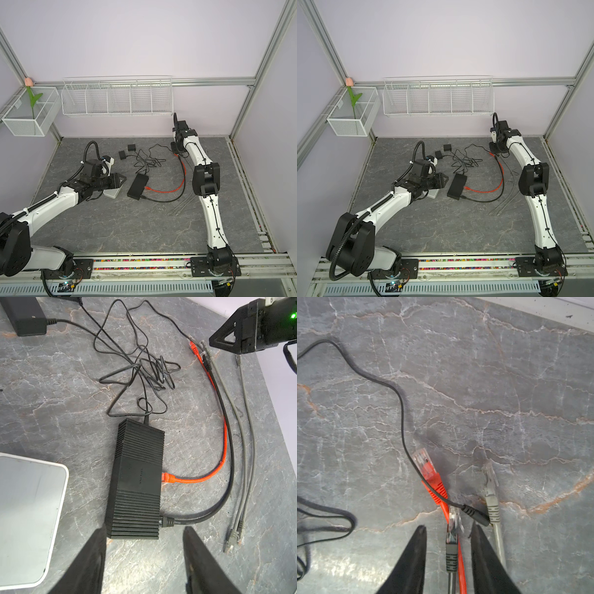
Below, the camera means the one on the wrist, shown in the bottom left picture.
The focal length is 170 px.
Question: Identify whether the flat white box at x=8, y=523 is left or right of the gripper in the image.
Answer: Left, I think.

Question: How far should the end effector advance along its axis to be level with the flat white box at x=8, y=523? A rough figure will do.
Answer: 44 mm from the fingertips.

Question: Tell me how much farther the gripper must advance to line up with the black switch at x=138, y=477. A rough figure will do.
Answer: The black switch at x=138, y=477: 115 mm.

Question: Tell me the sideways offset of the black switch at x=138, y=477 relative to the end effector. A rough figure will do.
Answer: Roughly 1 mm left for the black switch at x=138, y=477.

